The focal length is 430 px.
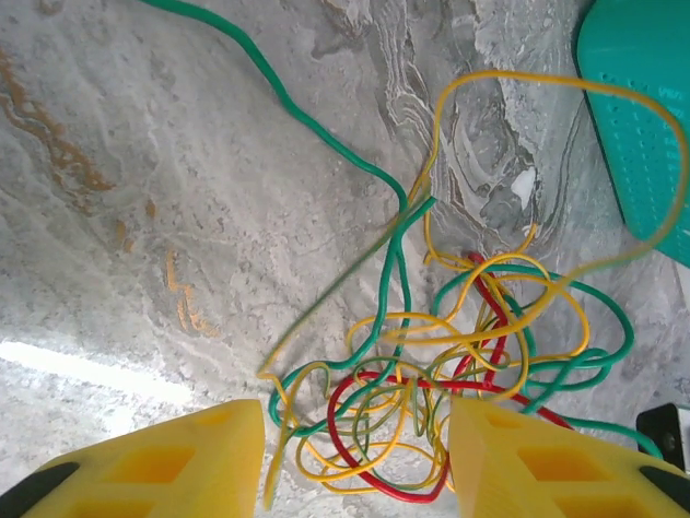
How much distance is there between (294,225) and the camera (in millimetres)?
138

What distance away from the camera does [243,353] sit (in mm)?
144

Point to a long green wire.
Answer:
[312, 122]

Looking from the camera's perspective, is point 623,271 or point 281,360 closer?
point 281,360

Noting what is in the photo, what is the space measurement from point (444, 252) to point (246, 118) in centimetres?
10.9

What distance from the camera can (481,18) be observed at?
0.511 ft

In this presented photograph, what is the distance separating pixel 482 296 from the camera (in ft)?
0.729

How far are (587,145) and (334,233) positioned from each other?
174 mm

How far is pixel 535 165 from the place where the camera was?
0.696ft

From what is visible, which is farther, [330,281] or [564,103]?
[564,103]

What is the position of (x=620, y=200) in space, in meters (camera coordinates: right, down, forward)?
(0.182, -0.039, 0.279)

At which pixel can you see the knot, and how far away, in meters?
(453, 358), 0.221 meters

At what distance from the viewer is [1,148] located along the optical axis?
0.088 metres

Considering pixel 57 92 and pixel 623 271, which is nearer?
pixel 57 92

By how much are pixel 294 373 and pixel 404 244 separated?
6.6cm

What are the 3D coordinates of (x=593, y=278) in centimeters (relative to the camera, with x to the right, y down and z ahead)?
(18.3, 1.4, 31.3)

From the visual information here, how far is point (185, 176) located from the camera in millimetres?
113

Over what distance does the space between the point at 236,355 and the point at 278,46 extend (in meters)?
0.095

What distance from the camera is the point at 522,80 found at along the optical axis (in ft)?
0.599
